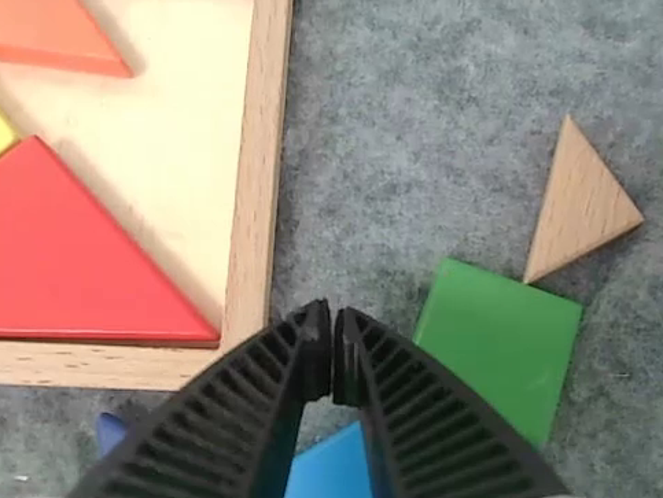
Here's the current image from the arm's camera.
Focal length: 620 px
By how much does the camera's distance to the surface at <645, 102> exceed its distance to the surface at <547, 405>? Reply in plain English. The distance from the camera to the surface at <645, 102> exceeds that to the surface at <547, 405> by 0.027 metres.
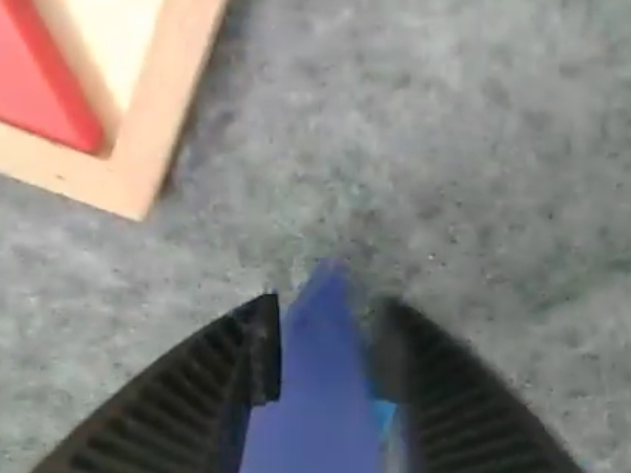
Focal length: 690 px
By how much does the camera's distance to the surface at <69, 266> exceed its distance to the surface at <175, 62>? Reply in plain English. The distance from the camera to the surface at <69, 266> exceeds that to the surface at <175, 62> by 0.025 metres.
